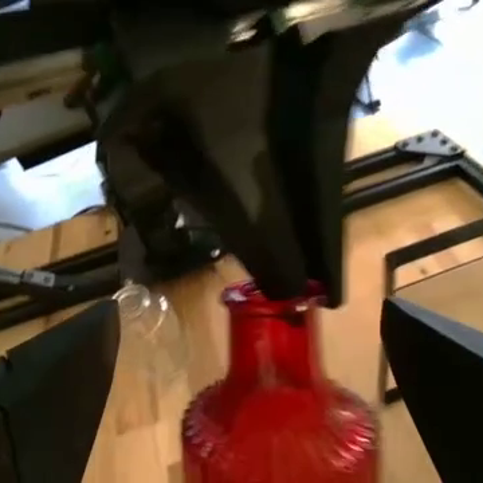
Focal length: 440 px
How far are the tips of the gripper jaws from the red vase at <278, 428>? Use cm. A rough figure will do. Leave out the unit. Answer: 3
